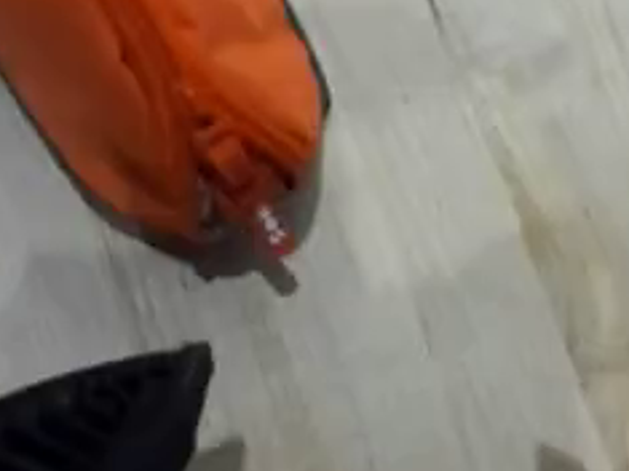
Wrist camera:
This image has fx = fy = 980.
[request] Depth reading at point column 418, row 20 (centimeters)? Leave out the unit.
[reply] 35.9
[request] Along the viewing direction, how far away is point column 119, row 226 (centimeters)? Leave out the unit.
[reply] 32.8
[request] If you stretched a string from point column 22, row 44 straight to point column 17, row 319, how long would it be (centimeters)? Leave out the unit.
[reply] 8.8
